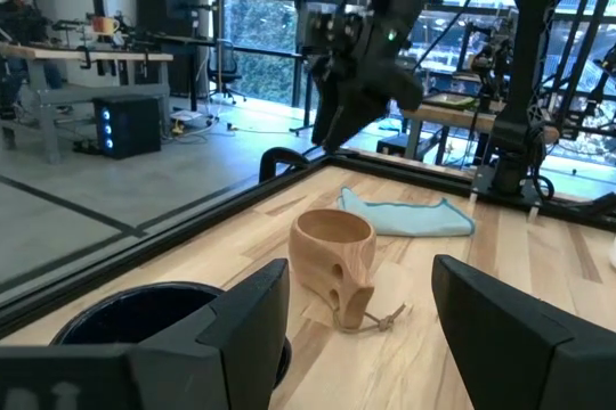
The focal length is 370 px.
Question: Check the distance from my fingertips to the wooden cup at (346, 252). No need to be exact.
Answer: Roughly 24 centimetres.

